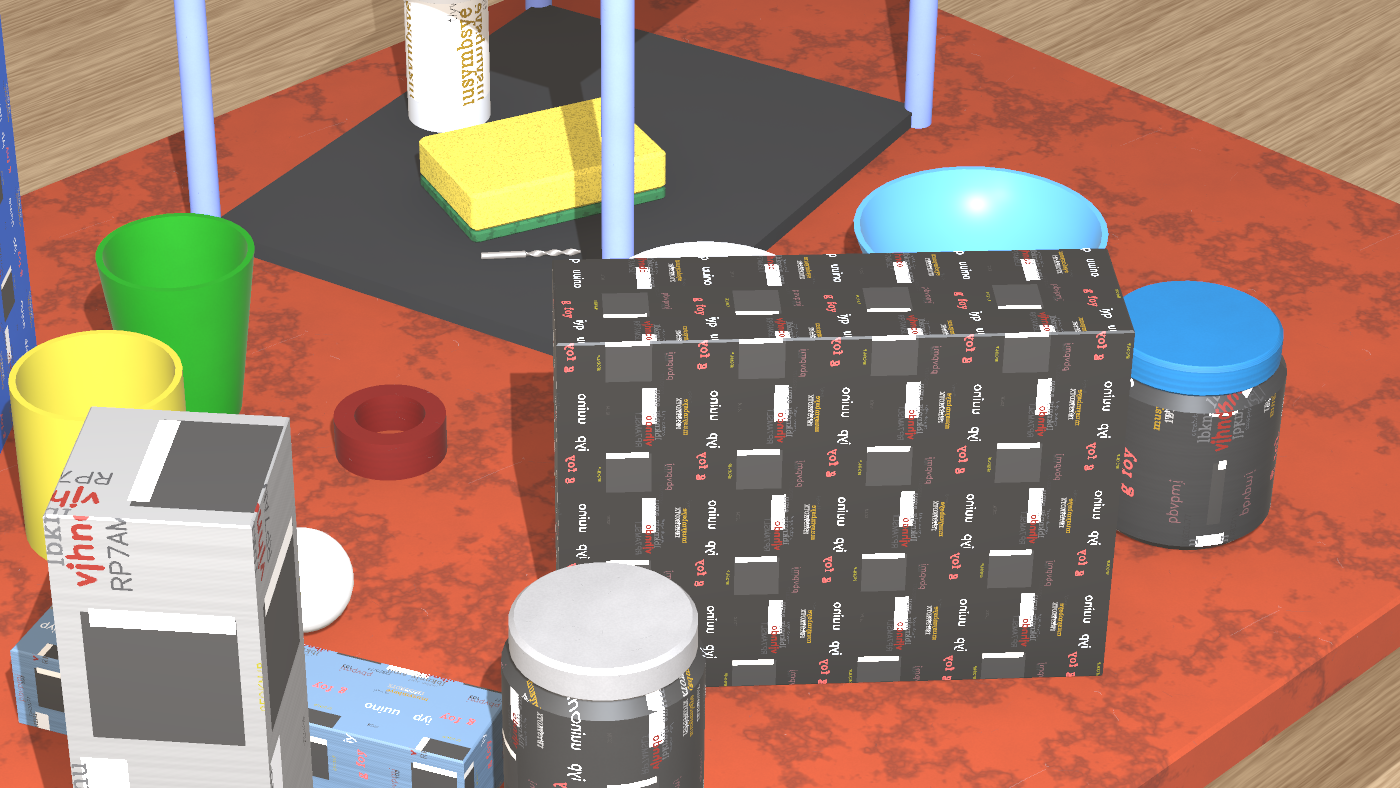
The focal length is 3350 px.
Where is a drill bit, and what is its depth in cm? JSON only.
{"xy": [525, 253], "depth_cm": 164.4}
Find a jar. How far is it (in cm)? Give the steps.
Pixel: (603, 682)
Edge pixels: (501, 675), (705, 675)
Span in the image = 705 - 501 = 204 px
Real span ≈ 7.5 cm
Depth = focal length × real span / span in the image = 3350 × 7.5 / 204 = 123.2 cm
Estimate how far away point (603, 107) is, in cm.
148.9
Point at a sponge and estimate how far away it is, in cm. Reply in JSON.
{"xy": [530, 170], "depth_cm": 166.4}
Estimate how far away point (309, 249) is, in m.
1.650
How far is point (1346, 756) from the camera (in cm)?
267.5
